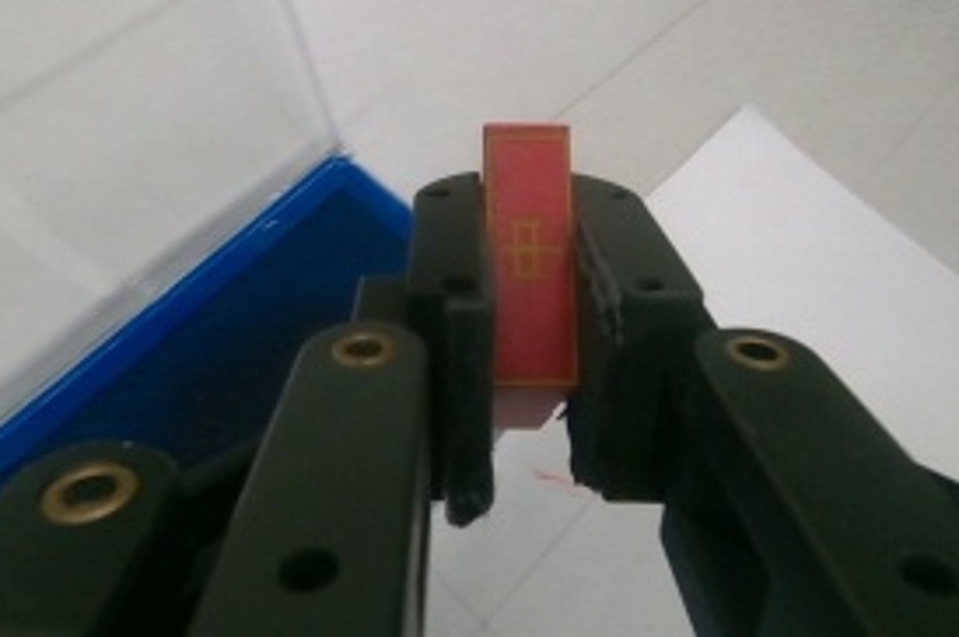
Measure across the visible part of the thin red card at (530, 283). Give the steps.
Actual size ≈ 4.3 cm
Endpoints: (525, 122), (536, 423)
Apparent size = √((536 − 525)² + (423 − 122)²) = 301 px
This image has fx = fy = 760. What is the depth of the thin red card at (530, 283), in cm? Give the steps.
Depth = focal length × actual size / apparent size = 760 × 4.3 / 301 = 10.9 cm
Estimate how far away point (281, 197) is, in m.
0.209
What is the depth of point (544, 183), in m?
0.106
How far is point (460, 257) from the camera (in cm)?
9.5
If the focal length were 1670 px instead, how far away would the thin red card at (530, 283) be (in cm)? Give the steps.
Depth = focal length × actual size / apparent size = 1670 × 4.3 / 301 = 23.9 cm
